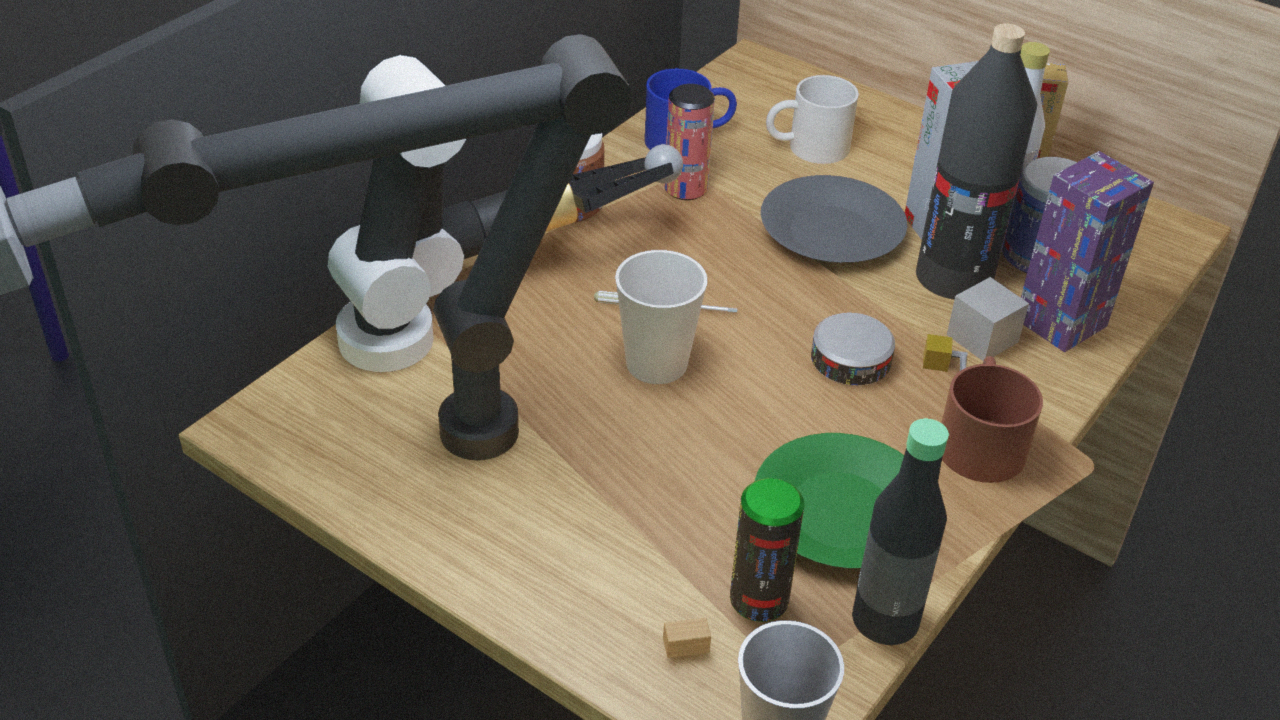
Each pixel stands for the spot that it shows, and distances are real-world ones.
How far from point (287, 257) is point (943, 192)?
726 mm

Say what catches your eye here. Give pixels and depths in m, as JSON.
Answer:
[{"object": "can", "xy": [852, 349], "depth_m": 1.500}, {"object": "mug", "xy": [996, 404], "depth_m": 1.456}]

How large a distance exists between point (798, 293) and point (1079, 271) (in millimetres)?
303

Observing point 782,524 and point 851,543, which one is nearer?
point 782,524

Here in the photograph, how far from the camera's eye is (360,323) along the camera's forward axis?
1.493 meters

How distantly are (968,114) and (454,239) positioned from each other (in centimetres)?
54.3

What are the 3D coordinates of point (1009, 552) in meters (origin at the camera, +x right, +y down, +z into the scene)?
(0.550, 0.287, 2.165)

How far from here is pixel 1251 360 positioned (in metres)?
2.507

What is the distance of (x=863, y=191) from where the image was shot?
1741 mm

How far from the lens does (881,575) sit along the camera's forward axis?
3.975 ft

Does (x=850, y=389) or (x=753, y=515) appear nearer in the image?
(x=753, y=515)

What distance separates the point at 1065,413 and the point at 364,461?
70.9 centimetres

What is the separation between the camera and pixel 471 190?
1.867 m

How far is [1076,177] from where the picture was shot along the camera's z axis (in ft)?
4.815

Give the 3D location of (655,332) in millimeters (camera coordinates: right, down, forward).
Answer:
(15, -27, 1444)

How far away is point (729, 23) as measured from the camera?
332.6 centimetres

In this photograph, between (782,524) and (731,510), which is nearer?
(782,524)

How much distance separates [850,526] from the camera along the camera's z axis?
1.360 metres
